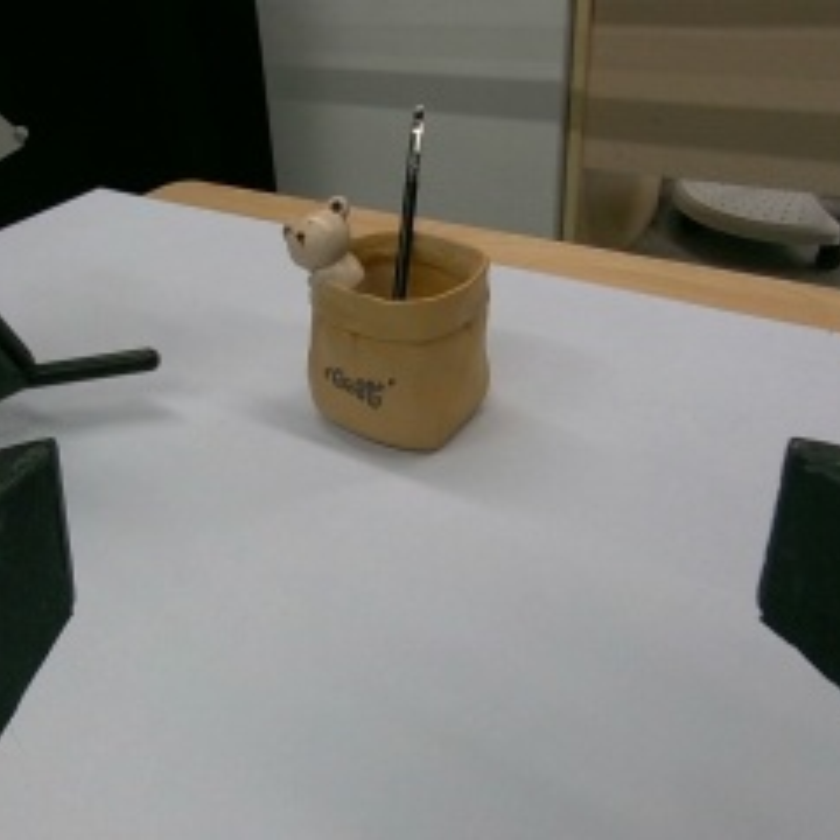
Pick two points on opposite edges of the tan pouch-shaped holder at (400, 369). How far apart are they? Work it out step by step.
True size ≈ 7.5 cm
Edges: (313, 343), (484, 343)
Size in pixels = 484 - 313 = 171 px
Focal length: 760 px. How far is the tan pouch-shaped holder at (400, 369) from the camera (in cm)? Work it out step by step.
Distance from the camera = focal length * true size / size in pixels = 760 * 7.5 / 171 = 33.3 cm
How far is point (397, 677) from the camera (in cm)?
24.8
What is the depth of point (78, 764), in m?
0.232
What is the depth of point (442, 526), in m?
0.302
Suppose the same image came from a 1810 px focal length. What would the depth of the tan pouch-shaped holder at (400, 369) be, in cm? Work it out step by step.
Distance from the camera = focal length * true size / size in pixels = 1810 * 7.5 / 171 = 79.4 cm
